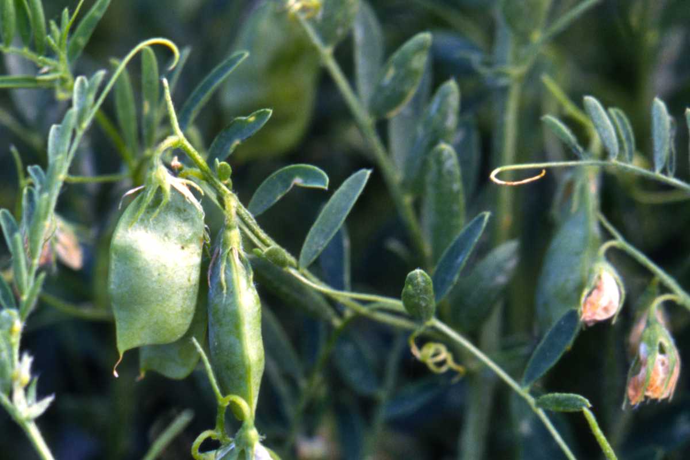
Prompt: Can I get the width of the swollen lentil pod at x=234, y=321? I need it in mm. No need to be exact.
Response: Looks like 4 mm.

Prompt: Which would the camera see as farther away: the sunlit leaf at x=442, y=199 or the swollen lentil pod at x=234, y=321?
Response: I think the sunlit leaf.

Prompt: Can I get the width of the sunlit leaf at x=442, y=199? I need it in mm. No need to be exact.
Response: That'd be about 4 mm.

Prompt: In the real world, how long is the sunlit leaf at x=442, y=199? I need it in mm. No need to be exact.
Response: It's about 10 mm long.

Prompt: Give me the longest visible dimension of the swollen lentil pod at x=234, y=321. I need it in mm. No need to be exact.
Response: Estimated 14 mm.

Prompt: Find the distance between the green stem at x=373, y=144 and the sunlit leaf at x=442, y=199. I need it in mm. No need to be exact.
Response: Close to 9 mm.

